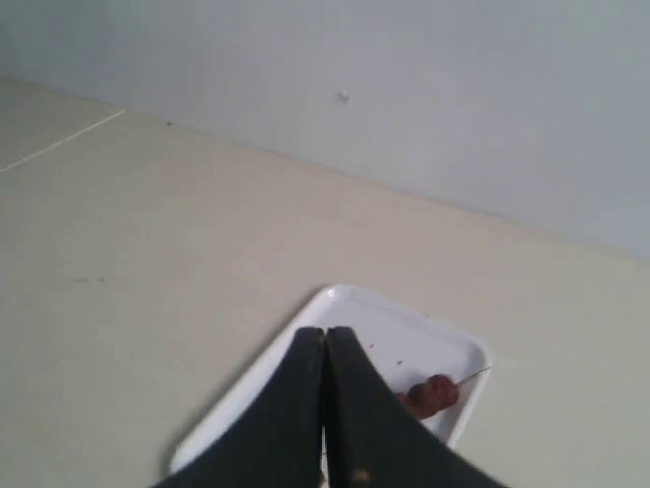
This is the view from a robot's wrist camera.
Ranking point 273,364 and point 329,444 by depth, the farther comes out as point 273,364.
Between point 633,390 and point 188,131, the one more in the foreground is point 633,390.
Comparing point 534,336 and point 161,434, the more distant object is point 534,336.
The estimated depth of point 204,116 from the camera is 90.2 cm.
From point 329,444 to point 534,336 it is 47.3 cm.
